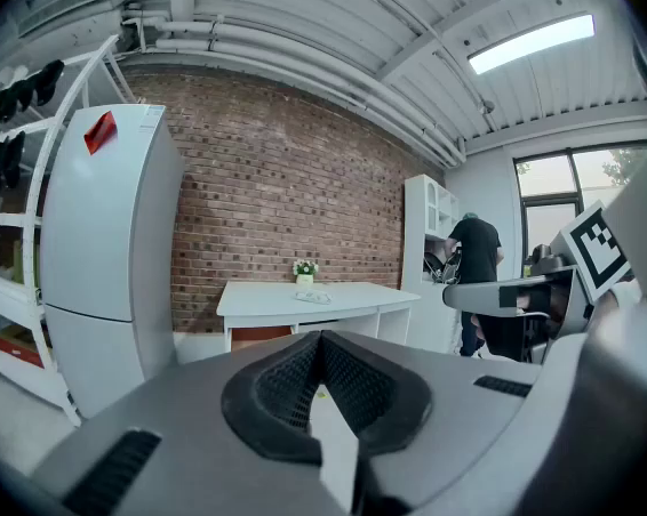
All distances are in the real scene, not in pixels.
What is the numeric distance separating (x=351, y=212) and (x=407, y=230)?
0.76 metres

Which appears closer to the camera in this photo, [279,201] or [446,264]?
[279,201]

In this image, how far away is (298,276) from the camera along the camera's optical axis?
1.27 metres

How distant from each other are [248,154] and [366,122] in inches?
54.76

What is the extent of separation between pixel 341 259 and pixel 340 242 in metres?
0.15

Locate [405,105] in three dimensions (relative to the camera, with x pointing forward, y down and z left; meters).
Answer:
(1.372, -1.615, -0.897)

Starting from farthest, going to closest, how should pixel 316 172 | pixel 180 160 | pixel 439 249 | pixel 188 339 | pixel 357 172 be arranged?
pixel 439 249 → pixel 357 172 → pixel 316 172 → pixel 188 339 → pixel 180 160

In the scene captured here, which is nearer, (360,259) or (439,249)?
(360,259)

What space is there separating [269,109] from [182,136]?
72.0 centimetres

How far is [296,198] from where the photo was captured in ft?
4.24

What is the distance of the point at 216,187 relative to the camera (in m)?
1.00

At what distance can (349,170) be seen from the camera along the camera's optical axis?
152.1 cm

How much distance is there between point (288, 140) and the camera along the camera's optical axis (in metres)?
1.21

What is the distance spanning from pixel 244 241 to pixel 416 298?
1269 mm

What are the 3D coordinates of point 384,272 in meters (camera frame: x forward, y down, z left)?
(1.836, 0.158, -0.667)

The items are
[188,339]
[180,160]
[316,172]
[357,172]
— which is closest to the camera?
[180,160]

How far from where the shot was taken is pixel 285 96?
1147mm

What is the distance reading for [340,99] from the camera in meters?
1.36

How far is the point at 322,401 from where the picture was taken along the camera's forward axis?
1036 millimetres

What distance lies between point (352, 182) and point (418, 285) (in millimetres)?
1274

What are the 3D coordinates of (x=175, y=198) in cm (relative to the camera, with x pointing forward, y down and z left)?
(79.6, -35.4, 88.3)

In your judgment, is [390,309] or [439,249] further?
[439,249]

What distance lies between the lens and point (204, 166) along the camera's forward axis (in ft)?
3.08
